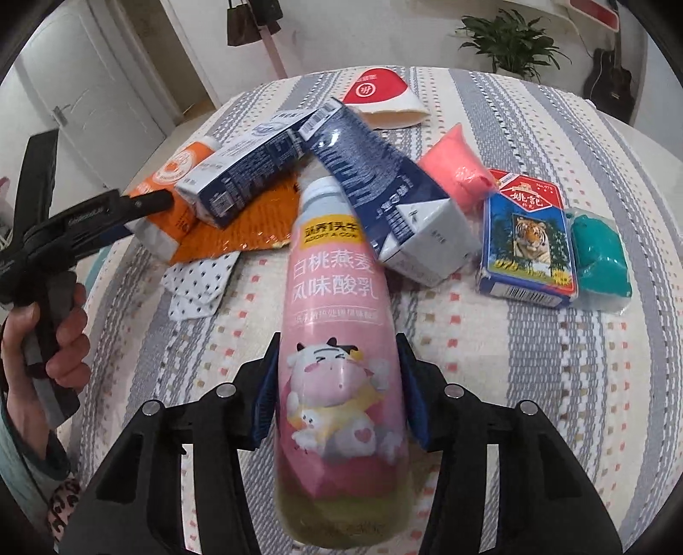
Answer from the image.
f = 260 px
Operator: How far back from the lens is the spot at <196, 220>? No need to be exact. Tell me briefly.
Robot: I'd say 20 cm.
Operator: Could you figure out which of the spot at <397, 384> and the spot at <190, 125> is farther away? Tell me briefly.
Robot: My answer is the spot at <190, 125>.
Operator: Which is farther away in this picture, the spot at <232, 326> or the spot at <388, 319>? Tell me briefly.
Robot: The spot at <232, 326> lies farther out.
